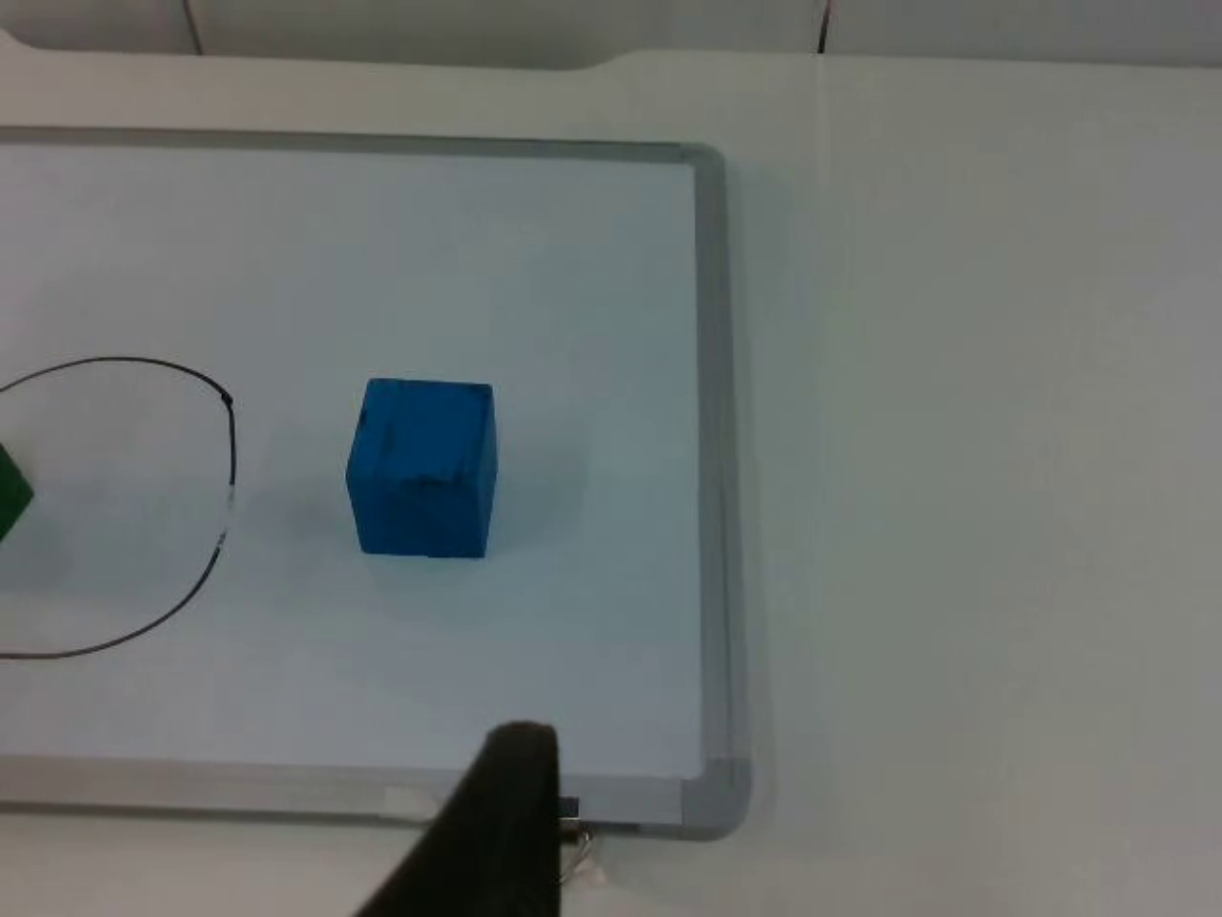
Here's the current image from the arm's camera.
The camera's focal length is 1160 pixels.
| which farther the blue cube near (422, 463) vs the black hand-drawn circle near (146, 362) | black hand-drawn circle |
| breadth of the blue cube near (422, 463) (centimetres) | 5.7 |
